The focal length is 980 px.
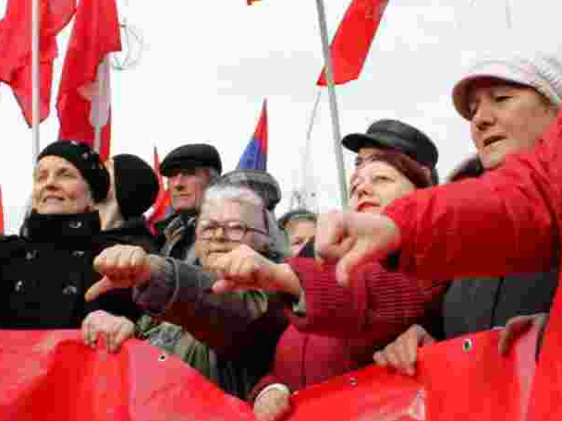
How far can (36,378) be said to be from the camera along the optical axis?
2.96m

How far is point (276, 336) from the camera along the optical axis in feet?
9.58

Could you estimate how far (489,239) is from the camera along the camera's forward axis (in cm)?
146

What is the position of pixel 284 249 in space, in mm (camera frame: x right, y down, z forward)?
(10, 128, 3199)

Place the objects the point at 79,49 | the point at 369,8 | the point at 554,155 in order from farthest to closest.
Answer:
the point at 79,49 > the point at 369,8 > the point at 554,155

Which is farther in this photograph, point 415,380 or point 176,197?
point 176,197

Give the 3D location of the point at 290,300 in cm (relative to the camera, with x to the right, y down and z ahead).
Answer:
(2, 20, 223)

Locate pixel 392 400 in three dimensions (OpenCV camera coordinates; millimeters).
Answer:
(256, 438, 2269)

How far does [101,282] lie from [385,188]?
2.80 ft

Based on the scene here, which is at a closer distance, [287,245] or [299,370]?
[299,370]

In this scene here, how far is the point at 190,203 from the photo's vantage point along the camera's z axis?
4.78 metres

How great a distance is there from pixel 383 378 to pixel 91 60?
4.77 metres

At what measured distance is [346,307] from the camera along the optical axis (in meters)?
2.21

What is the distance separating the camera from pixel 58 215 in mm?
3553

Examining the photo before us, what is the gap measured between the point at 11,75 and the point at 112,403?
442 cm

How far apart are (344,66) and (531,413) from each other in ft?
14.2

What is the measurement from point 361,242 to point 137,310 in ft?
7.08

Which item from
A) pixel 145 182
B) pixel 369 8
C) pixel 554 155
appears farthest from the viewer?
pixel 369 8

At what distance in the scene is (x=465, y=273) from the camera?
59.2 inches

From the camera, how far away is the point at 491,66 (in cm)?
229

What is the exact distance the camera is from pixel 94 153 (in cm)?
380

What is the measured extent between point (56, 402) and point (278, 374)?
0.72m
